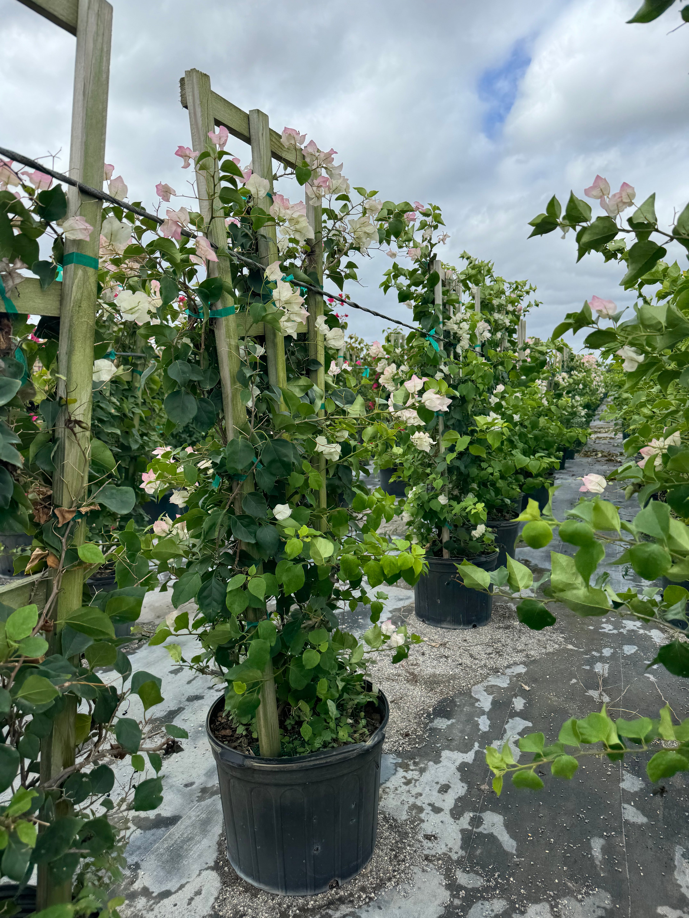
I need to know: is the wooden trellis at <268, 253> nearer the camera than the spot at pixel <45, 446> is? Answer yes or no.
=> No
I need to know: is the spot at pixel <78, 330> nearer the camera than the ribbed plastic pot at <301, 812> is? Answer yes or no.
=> Yes
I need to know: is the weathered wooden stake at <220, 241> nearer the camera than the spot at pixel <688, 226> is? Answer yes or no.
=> No
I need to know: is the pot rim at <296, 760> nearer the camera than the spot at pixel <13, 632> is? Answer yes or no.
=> No
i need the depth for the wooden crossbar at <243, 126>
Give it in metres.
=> 1.484 metres
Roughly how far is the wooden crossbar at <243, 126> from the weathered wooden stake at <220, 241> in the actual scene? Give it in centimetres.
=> 31.6 centimetres
